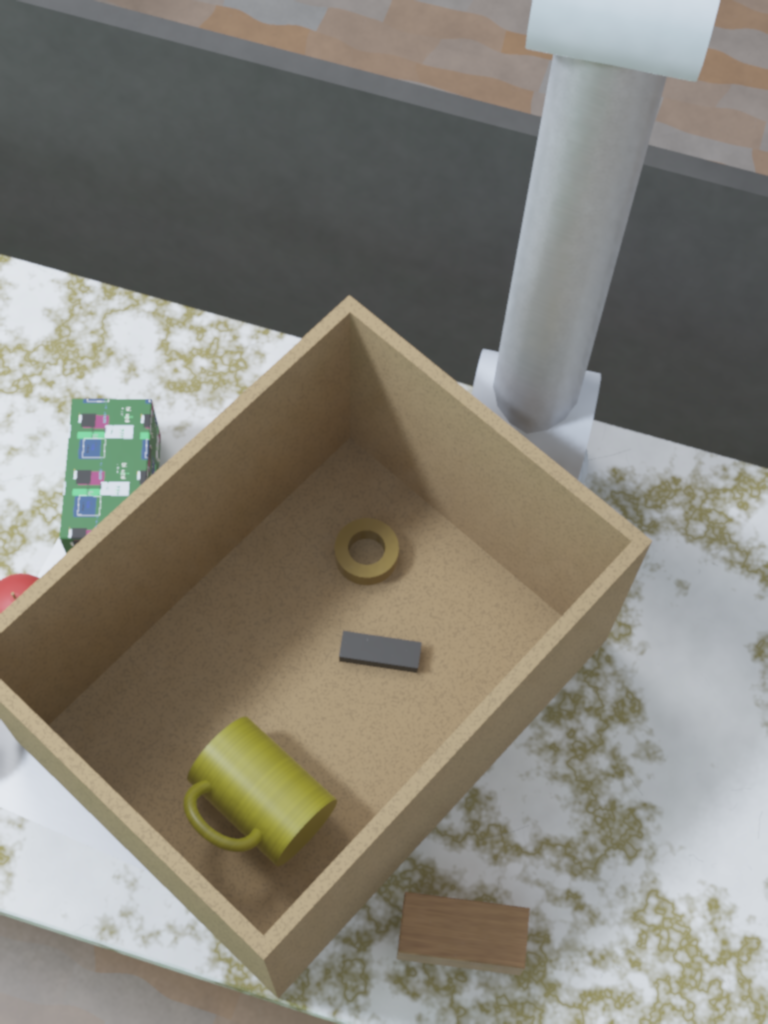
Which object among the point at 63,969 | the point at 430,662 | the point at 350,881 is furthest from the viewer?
the point at 63,969

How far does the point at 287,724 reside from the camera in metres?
1.290

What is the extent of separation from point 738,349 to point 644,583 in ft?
0.828

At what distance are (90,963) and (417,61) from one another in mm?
1576

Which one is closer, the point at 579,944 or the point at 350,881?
the point at 350,881

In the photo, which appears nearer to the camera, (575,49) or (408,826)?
(575,49)

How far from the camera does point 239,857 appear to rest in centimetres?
124.5

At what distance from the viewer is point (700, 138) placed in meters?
2.641

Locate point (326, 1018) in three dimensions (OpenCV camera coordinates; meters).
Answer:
(-0.045, 0.394, 1.213)

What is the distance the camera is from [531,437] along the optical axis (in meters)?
1.247

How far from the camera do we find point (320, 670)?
130.9cm

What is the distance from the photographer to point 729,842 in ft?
4.137

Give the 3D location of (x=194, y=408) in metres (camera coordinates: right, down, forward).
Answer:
(-0.171, -0.093, 1.409)

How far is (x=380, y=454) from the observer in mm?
1371

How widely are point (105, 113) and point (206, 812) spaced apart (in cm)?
62.9

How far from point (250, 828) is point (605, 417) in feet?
2.103

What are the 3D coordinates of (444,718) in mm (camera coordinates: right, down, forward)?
(50, 171, 1294)

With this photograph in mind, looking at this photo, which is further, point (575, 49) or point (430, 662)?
point (430, 662)

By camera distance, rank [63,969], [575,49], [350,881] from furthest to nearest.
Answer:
[63,969]
[350,881]
[575,49]

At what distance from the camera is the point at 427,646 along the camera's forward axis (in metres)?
1.319

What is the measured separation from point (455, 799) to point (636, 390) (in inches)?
20.20

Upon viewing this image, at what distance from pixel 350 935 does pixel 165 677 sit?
10.29 inches

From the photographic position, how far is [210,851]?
1247 mm
